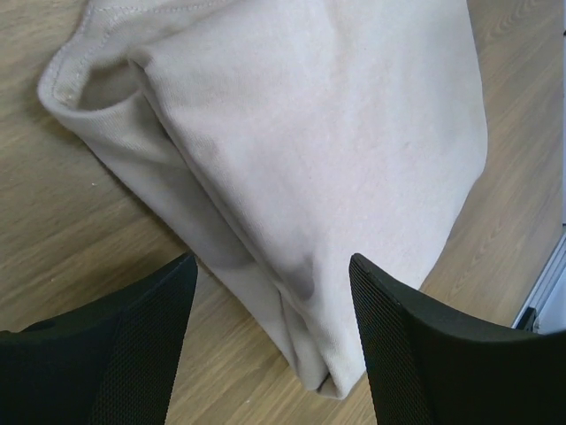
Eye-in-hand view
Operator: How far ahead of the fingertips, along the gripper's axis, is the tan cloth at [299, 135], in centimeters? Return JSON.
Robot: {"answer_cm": 4.7}
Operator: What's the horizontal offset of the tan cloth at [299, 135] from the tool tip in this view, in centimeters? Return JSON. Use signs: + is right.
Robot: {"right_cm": 1.3}
